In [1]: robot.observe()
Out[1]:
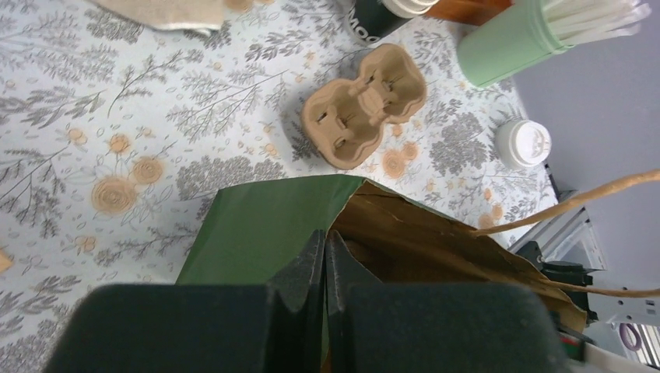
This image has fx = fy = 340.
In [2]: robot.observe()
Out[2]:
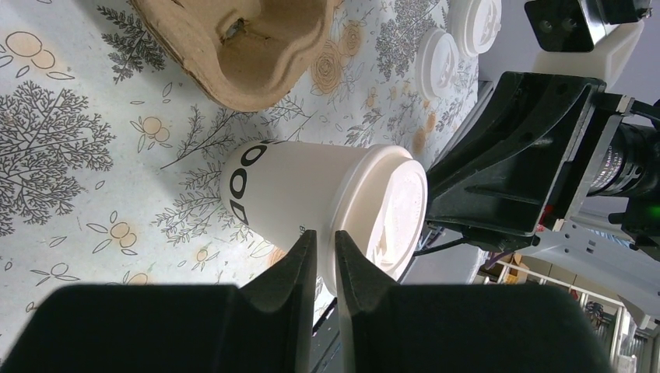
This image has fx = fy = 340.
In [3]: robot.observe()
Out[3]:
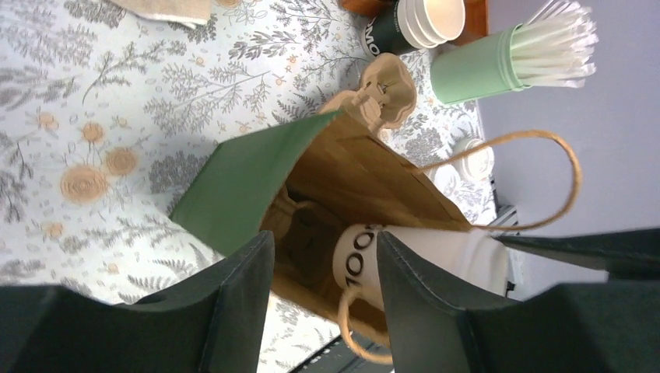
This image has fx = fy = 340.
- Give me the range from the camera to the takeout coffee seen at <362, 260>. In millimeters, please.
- About 262mm.
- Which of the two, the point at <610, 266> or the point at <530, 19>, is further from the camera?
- The point at <530, 19>.
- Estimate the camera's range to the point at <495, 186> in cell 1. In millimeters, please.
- About 620mm.
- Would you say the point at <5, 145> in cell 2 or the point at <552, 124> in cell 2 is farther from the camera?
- The point at <552, 124> in cell 2.
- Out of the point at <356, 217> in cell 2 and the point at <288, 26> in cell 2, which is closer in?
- The point at <356, 217> in cell 2.
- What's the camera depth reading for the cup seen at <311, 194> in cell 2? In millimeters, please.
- About 170mm.
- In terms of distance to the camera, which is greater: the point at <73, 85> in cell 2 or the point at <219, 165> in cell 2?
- The point at <219, 165> in cell 2.
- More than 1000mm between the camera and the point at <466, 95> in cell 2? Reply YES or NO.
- NO.
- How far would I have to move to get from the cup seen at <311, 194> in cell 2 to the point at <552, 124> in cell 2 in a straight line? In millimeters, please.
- About 147mm.
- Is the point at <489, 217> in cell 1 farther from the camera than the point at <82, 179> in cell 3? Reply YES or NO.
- YES.
